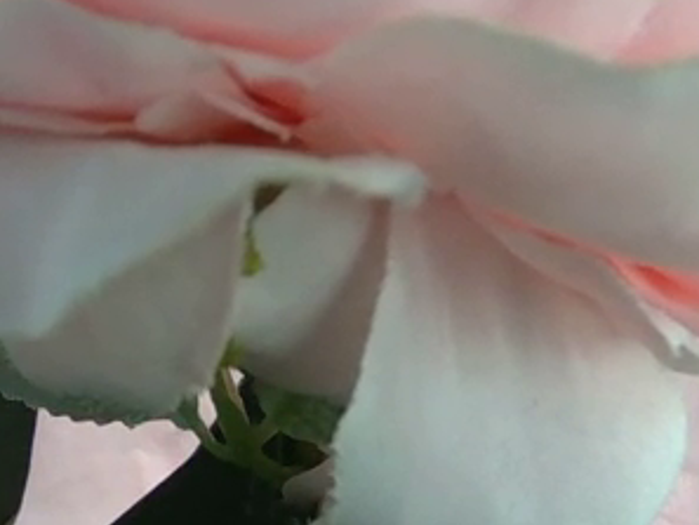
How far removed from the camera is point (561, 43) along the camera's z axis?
0.220ft

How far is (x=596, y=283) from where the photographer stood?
0.241 feet

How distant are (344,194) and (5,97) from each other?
0.026 meters

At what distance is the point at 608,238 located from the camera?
7.2 cm

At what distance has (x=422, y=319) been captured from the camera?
0.069 m

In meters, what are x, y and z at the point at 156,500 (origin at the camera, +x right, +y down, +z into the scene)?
(-0.018, 0.022, 0.095)

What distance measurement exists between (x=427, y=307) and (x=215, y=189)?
16mm

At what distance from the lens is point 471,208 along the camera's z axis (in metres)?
0.073

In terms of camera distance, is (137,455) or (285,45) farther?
(137,455)

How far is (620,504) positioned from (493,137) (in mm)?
26

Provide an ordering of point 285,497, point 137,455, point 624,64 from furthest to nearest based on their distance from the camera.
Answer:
point 137,455 → point 285,497 → point 624,64

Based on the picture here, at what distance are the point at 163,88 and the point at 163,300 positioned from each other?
0.015 metres

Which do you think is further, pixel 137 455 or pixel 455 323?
pixel 137 455

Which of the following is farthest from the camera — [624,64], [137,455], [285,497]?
[137,455]

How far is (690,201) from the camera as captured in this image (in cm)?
7.0

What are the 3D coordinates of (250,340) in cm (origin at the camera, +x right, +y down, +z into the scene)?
(-0.7, 0.6, 7.2)

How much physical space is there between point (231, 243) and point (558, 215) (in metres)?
0.023

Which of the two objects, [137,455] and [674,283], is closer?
[674,283]

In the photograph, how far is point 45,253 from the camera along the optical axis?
0.069 m

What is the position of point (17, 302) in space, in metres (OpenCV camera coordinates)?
(-0.022, 0.003, 0.067)

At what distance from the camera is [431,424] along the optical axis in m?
0.067

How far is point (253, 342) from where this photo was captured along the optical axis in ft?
0.238
